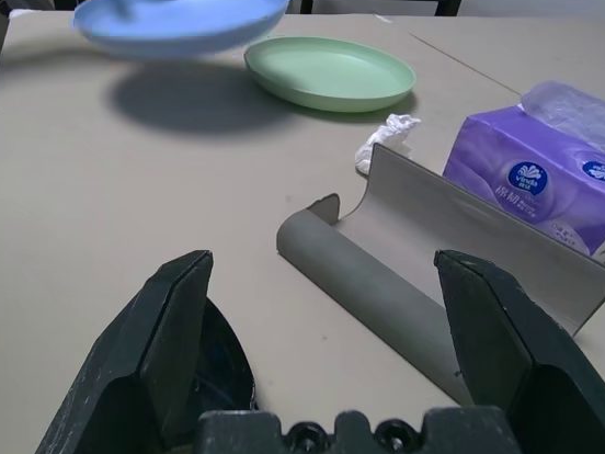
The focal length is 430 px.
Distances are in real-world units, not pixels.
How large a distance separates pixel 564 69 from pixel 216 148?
615mm

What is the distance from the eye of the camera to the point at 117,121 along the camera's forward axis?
365 millimetres

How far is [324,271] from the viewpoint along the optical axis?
0.237 m

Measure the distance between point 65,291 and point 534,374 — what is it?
0.216 metres

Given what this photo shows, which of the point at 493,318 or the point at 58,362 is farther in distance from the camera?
the point at 58,362

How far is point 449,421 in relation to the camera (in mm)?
63

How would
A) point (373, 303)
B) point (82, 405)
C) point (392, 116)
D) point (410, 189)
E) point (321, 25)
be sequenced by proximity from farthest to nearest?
1. point (321, 25)
2. point (392, 116)
3. point (410, 189)
4. point (373, 303)
5. point (82, 405)

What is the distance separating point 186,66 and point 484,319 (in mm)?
471

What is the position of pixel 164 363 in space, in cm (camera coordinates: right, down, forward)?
(-2.8, 2.8, 8.8)

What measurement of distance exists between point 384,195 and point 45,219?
8.57 inches

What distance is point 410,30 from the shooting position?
75.9 centimetres

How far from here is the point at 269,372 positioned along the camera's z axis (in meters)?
0.201

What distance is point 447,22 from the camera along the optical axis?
845mm

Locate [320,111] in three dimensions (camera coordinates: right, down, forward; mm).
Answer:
(18, -118, 439)

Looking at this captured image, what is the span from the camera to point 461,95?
0.535m

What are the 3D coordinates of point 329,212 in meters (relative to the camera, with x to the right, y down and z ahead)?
(0.017, -0.010, 0.283)

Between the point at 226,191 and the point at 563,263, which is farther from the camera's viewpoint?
the point at 226,191

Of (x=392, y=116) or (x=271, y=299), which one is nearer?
(x=271, y=299)

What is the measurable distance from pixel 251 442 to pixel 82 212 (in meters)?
0.249

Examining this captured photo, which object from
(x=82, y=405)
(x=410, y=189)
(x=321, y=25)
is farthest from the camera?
(x=321, y=25)

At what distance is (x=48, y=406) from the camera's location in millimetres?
171

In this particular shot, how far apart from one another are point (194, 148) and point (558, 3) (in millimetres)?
1535

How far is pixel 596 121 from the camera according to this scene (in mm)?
298
